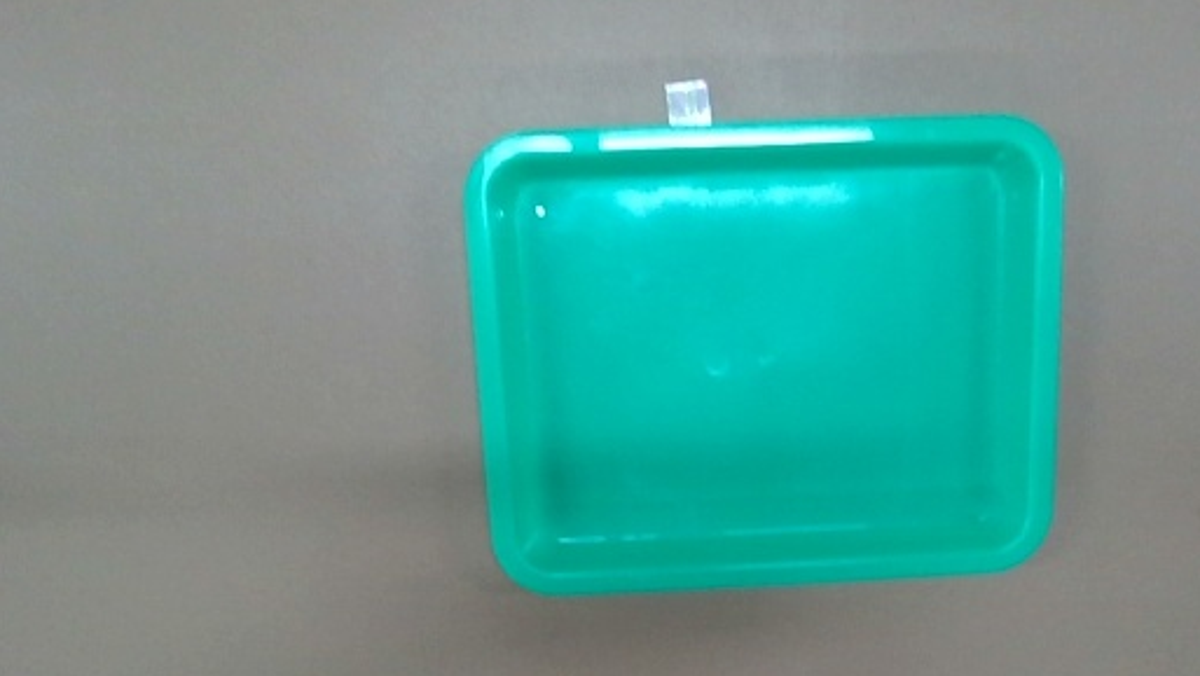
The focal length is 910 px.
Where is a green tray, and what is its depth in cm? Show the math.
Pixel: (770, 340)
Opposite edges: (478, 364), (1058, 345)
Span in pixels = √((1058 - 478)² + (364 - 345)²) = 580 px
Actual span ≈ 32.8 cm
Distance from the camera = focal length · actual span / span in pixels = 910 · 32.8 / 580 = 51.5 cm
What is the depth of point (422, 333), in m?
0.530
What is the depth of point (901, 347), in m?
0.542
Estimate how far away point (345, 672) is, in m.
0.566
